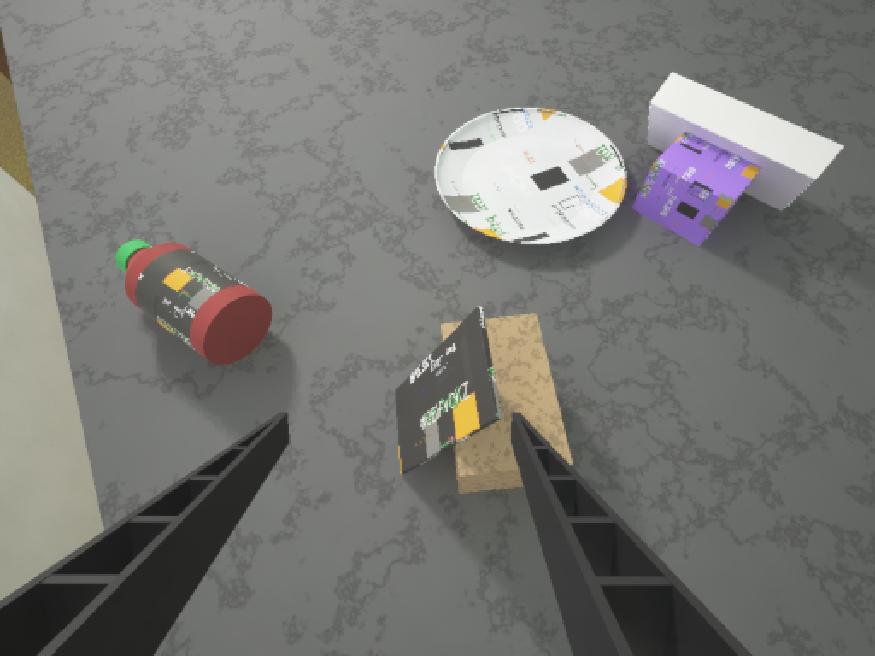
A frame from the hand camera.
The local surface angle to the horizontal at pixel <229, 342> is 90°.
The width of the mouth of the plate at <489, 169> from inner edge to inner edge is 7.0in.
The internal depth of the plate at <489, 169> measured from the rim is 0.5in.
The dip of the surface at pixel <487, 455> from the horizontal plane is 0°.
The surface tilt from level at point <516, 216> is 0°.
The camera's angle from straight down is 28°.
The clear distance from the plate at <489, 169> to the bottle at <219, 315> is 7.0in.
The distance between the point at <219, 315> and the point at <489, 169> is 11.3in.
